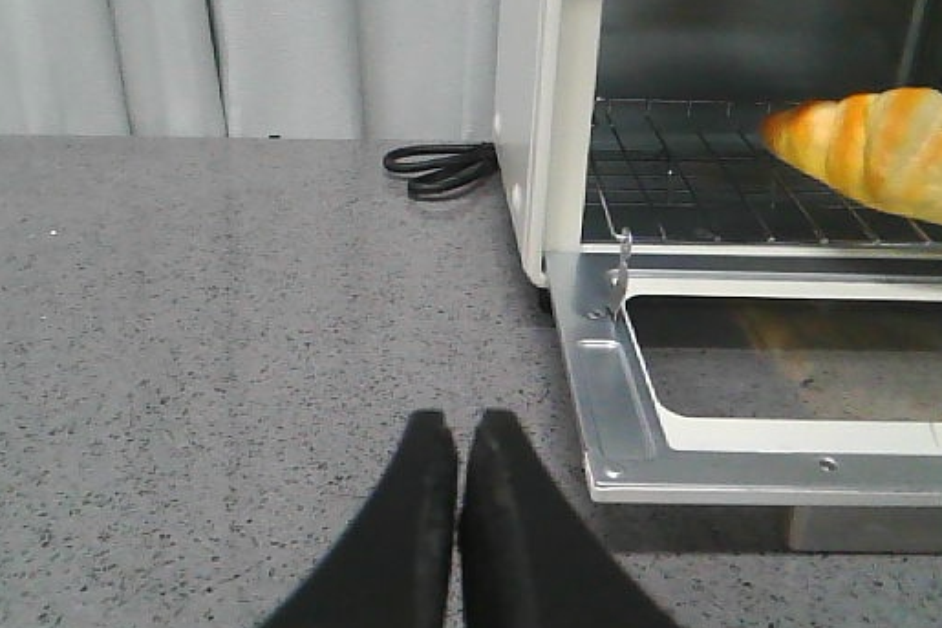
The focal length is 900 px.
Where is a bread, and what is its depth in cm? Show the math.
Position in the image: (915, 154)
Endpoints: (900, 212), (915, 89)
Apparent span = sqrt((915 - 900)^2 + (212 - 89)^2) = 124 px
True span ≈ 5.8 cm
Depth = focal length * true span / apparent span = 900 * 5.8 / 124 = 42.1 cm
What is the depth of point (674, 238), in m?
0.49
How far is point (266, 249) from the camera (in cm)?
53.6
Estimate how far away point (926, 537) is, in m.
0.32
